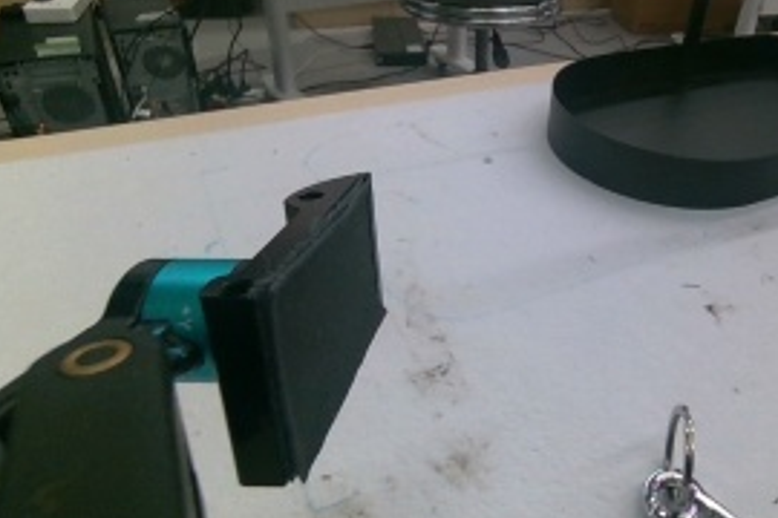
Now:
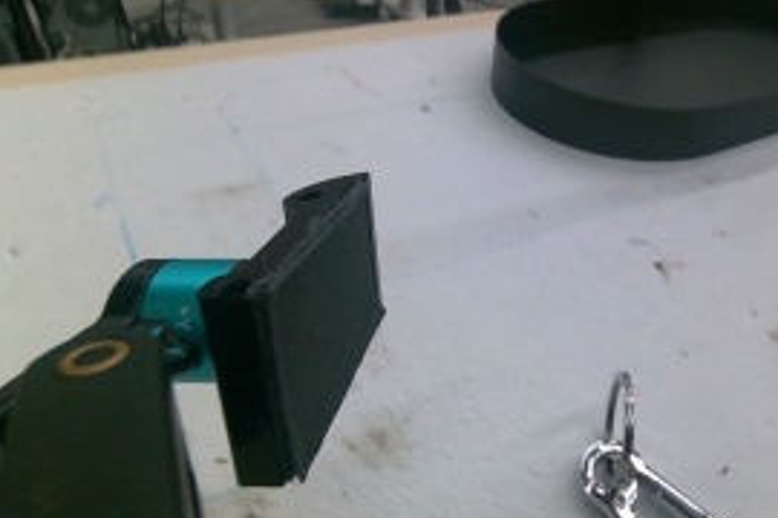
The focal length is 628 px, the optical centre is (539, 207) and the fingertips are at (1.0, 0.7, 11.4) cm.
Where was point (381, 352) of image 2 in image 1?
[460, 384]
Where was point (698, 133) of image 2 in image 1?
[744, 182]
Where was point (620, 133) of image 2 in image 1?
[670, 183]
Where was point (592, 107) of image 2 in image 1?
[643, 159]
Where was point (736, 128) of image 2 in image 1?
out of view
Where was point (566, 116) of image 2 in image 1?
[617, 166]
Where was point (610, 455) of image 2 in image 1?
[670, 482]
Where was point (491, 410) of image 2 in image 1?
[559, 438]
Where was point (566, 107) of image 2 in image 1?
[617, 158]
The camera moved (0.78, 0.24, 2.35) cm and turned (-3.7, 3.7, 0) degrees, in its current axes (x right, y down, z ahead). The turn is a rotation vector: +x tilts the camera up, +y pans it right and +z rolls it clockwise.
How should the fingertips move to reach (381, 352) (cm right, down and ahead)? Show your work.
Match in image 1: (460, 384)
Lens distortion: small
With the camera's turn undone = (460, 384) rotated by (3.7, -3.7, 0) degrees = (420, 342)
Parallax in x = 420 − 381 = 39 px
Pixels from centre = 420 − 539 = -119 px
Depth = (focal length × move right − pixels from centre × move ahead) ÷ parallax = (628 × 0.78 − (-119) × 2.35) ÷ 39 = (489.84 − (-279.65)) ÷ 39 = 769.49 ÷ 39 = 19.7 cm
Right of the camera = (x − centre x) × depth ÷ focal length = (381 − 539) × 19.7 ÷ 628 = -5.0 cm
Down from the camera = (y − centre y) × depth ÷ focal length = (352 − 207) × 19.7 ÷ 628 = 4.5 cm
Offset = (right, down, depth) − fingertips = (-5.0, 4.5, 19.7) − (1.0, 0.7, 11.4) = (-6.0, 3.8, 8.3) cm
If I closed now, would that point be between the fingertips? no
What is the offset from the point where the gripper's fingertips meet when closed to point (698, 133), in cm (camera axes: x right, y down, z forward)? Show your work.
Match in image 1: (744, 182)
Lens distortion: small
With the camera's turn undone = (744, 182) rotated by (3.7, -3.7, 0) degrees = (701, 142)
Parallax in y = 142 − 133 = 9 px, too small to triangulate
Estimated depth ≈ 31.1 cm
Right of the camera = (x − centre x) × depth ÷ focal length = (698 − 539) × 31.1 ÷ 628 = 7.9 cm
Down from the camera = (y − centre y) × depth ÷ focal length = (133 − 207) × 31.1 ÷ 628 = -3.7 cm
Offset = (right, down, depth) − fingertips = (7.9, -3.7, 31.1) − (1.0, 0.7, 11.4) = (6.9, -4.4, 19.7) cm
If I closed now, would that point be between the fingertips? no
